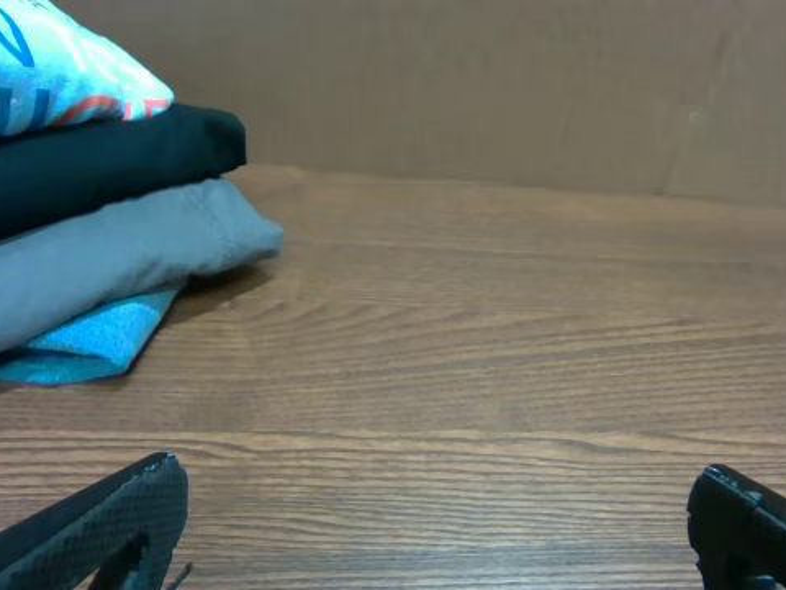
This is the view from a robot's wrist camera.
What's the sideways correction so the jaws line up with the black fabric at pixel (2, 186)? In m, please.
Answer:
Left by 0.236 metres
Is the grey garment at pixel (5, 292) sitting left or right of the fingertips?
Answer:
Left
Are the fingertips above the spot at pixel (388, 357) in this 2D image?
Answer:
No
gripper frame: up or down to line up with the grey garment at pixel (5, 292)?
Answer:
Down
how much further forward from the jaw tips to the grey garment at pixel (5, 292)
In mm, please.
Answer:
177 millimetres
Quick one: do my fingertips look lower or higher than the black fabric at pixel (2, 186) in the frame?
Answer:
Lower
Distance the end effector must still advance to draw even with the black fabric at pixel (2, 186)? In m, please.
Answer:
0.208 metres
